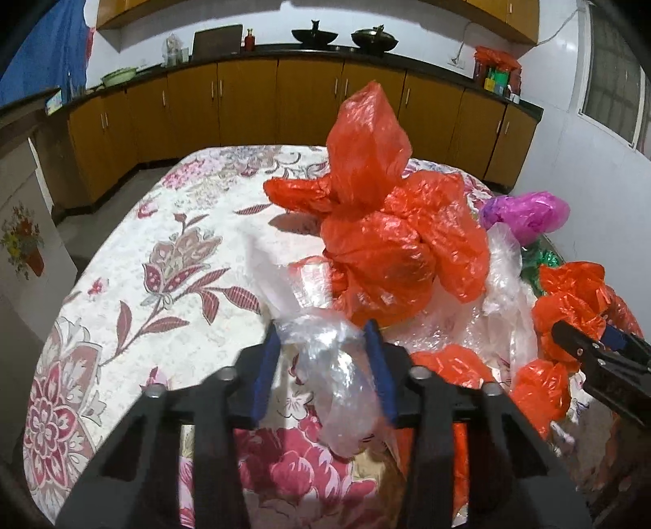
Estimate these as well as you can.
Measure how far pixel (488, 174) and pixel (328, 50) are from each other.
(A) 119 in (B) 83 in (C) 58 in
C
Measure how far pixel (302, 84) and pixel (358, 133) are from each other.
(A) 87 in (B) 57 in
B
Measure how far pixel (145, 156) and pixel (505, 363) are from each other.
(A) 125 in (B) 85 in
B
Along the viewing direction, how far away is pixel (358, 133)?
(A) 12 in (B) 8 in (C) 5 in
C
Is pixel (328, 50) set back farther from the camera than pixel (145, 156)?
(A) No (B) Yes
A
